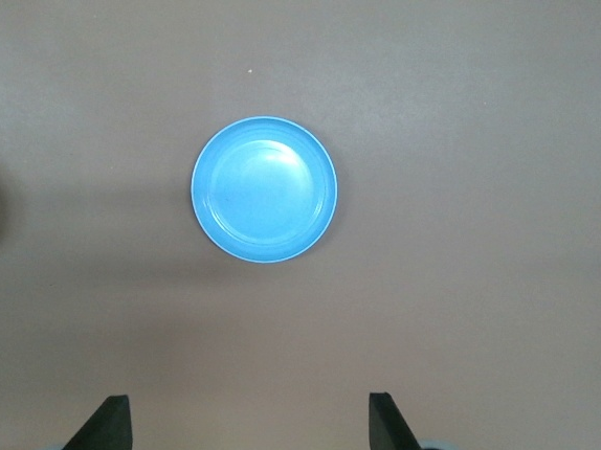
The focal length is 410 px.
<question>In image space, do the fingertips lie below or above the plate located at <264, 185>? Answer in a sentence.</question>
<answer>In the 2D image, the fingertips are below the plate located at <264, 185>.</answer>
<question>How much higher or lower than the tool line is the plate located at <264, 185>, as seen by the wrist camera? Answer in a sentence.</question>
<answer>Move 10.5 cm up.</answer>
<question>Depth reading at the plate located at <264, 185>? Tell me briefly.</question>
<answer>Roughly 55.8 cm.</answer>
